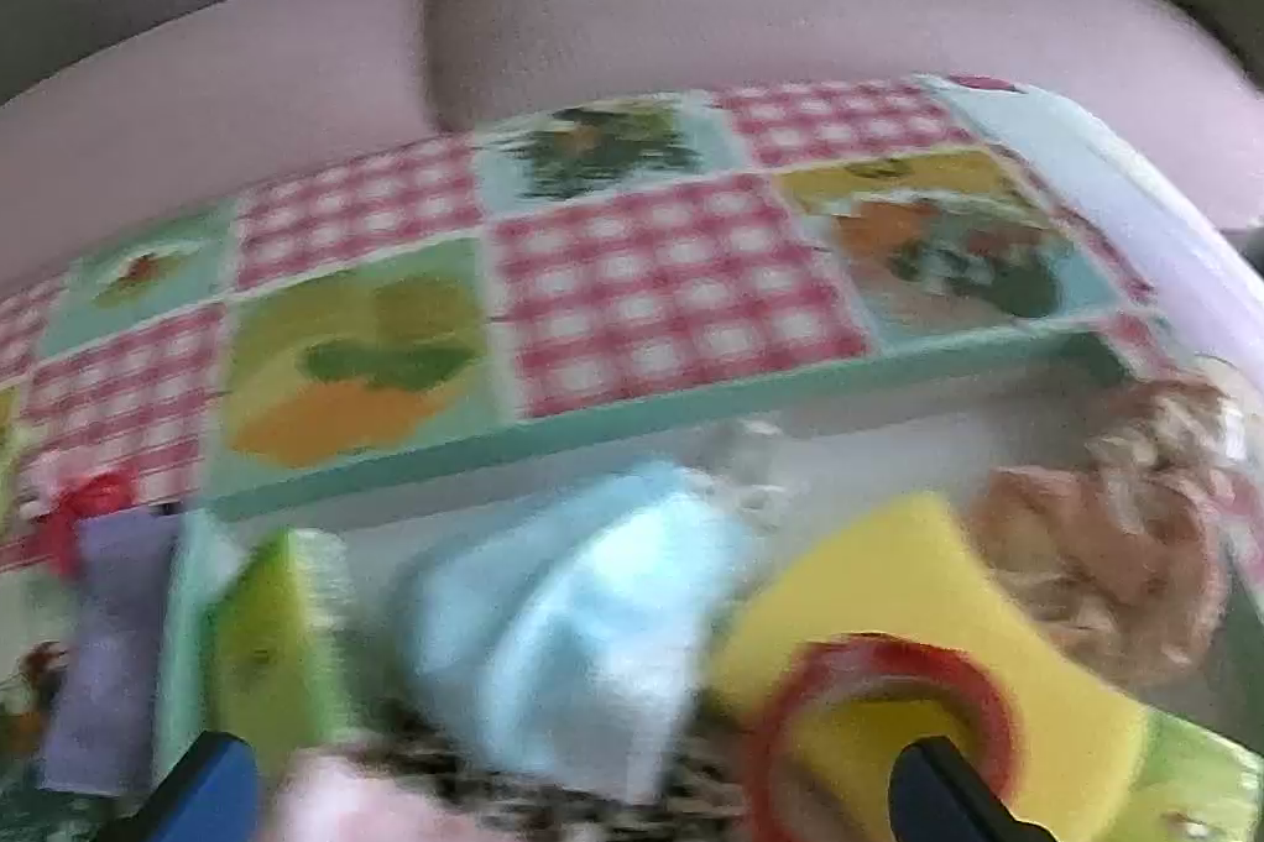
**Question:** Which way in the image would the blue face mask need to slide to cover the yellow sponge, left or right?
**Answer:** right

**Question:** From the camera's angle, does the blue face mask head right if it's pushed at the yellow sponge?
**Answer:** yes

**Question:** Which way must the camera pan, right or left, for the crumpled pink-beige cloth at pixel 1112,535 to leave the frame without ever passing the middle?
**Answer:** left

